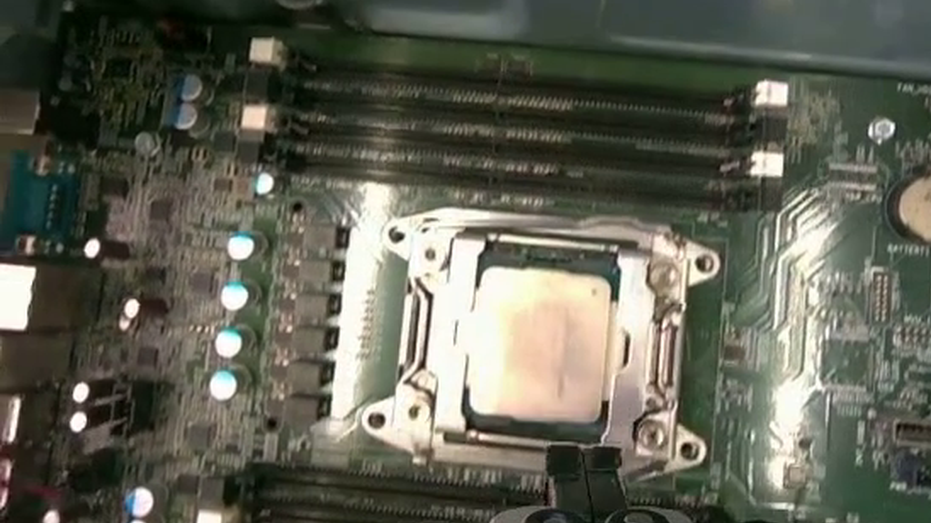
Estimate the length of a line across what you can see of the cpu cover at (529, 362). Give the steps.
Real size: about 7.6 cm
Edges: (522, 470), (539, 216)
Size in pixels = sqrt((539 - 522)^2 + (470 - 216)^2) = 255 px
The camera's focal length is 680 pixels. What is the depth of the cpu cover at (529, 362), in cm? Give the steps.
Depth = focal length * real size / size in pixels = 680 * 7.6 / 255 = 20.3 cm
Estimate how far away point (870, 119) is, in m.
0.208
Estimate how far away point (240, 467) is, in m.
0.201
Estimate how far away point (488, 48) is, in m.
0.211
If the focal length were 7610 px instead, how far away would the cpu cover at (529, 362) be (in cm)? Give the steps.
Depth = focal length * real size / size in pixels = 7610 * 7.6 / 255 = 226.8 cm
